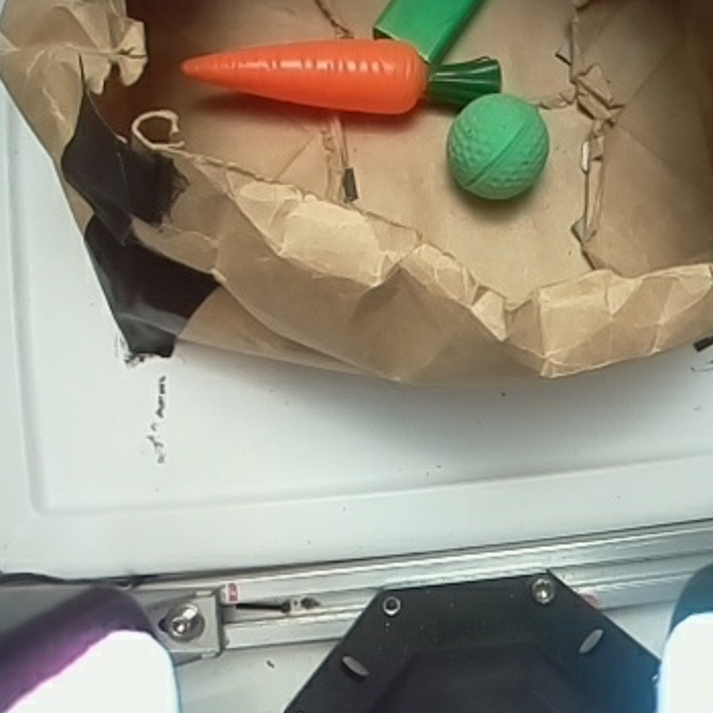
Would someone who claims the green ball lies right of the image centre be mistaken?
no
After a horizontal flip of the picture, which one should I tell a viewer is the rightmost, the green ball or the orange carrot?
the orange carrot
